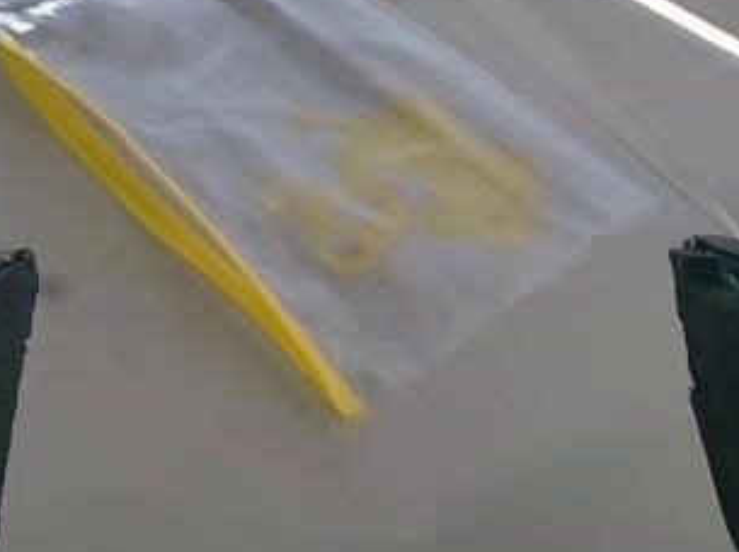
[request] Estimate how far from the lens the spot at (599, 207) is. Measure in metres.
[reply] 0.319
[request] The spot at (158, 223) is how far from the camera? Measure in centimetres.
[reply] 25.9
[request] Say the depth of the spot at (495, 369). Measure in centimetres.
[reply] 25.7
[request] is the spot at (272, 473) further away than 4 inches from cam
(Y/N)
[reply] Y
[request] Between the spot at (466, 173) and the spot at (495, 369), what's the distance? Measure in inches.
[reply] 3.1
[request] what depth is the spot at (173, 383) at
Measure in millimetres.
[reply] 226
